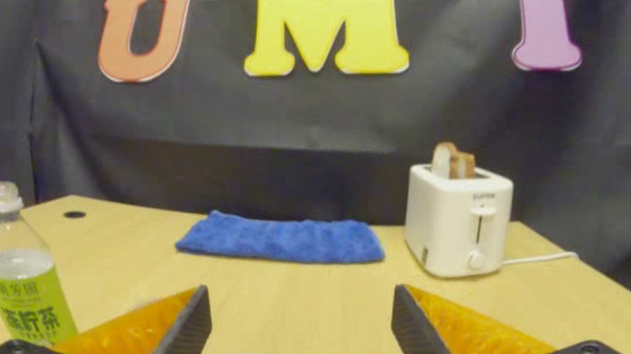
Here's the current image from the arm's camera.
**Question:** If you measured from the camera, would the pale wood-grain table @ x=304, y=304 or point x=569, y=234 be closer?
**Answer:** the pale wood-grain table @ x=304, y=304

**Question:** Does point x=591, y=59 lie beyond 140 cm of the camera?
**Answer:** no

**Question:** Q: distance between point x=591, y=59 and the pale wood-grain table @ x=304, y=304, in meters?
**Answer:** 0.730 m

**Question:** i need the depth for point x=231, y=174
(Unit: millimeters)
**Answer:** 803 mm

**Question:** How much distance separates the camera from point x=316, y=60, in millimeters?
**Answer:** 737 mm

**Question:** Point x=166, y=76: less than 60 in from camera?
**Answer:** yes

